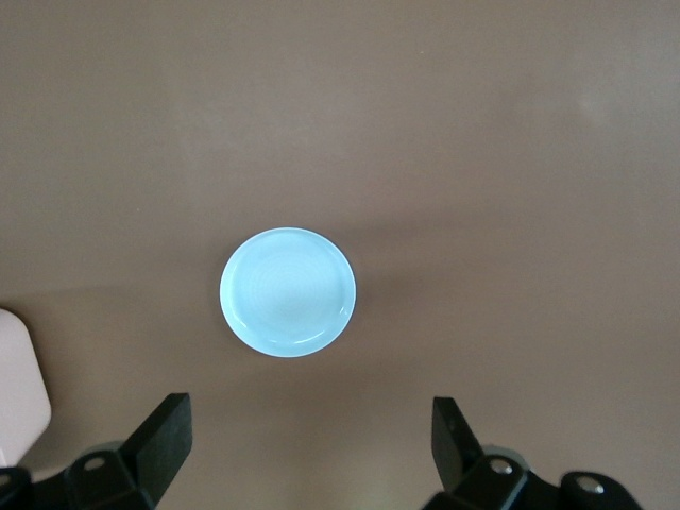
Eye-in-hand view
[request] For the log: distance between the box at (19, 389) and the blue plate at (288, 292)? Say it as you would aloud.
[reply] Thirty-five centimetres.
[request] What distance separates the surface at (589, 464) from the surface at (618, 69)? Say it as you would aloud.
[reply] Sixty-three centimetres.
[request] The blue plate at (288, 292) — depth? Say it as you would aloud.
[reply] Fifty-eight centimetres.
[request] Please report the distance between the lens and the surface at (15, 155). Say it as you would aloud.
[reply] Fifty-one centimetres.
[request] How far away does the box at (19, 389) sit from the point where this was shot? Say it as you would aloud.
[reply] Fifty centimetres.
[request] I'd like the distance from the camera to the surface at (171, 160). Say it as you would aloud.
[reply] Fifty-three centimetres.
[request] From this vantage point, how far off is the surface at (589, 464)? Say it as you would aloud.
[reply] Seventy centimetres.
